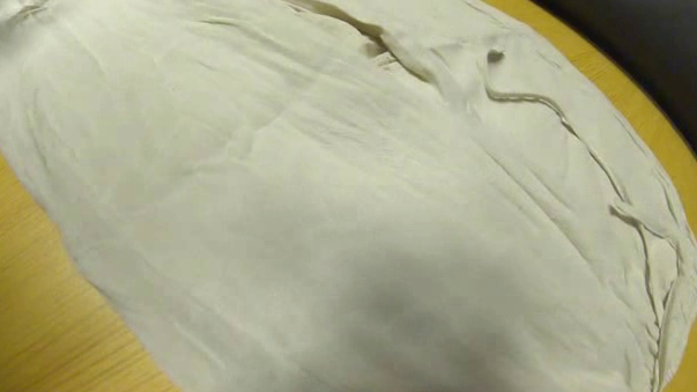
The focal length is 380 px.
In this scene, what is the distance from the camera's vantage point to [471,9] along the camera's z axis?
0.360 m

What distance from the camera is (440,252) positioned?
17.9 centimetres

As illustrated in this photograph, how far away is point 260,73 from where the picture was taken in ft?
0.699

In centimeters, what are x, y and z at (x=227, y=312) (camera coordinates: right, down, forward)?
(-4.9, 5.4, 14.0)

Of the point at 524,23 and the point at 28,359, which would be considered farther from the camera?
the point at 524,23

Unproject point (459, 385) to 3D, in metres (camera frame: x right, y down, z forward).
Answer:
(0.056, 0.094, 0.146)

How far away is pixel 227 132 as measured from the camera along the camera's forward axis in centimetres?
18.4

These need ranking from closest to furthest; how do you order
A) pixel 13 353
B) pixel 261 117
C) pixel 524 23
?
pixel 13 353, pixel 261 117, pixel 524 23

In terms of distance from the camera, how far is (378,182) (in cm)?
18.9

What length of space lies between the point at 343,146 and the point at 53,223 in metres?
0.155

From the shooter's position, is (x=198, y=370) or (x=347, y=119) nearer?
(x=198, y=370)

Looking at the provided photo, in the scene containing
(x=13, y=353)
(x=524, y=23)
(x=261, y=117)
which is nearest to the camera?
(x=13, y=353)

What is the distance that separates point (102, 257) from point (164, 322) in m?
0.046

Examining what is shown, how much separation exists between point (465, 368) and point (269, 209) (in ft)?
0.408

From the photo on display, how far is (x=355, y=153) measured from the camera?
7.71 inches

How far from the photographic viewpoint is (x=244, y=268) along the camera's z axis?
0.501 ft

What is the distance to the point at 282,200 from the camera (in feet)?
0.560

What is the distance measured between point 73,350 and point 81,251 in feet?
0.174

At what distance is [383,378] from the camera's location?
0.465 ft

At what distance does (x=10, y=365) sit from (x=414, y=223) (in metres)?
0.211

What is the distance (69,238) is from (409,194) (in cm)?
17.0

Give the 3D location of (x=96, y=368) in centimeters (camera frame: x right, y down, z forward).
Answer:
(-10.3, 8.0, 11.3)
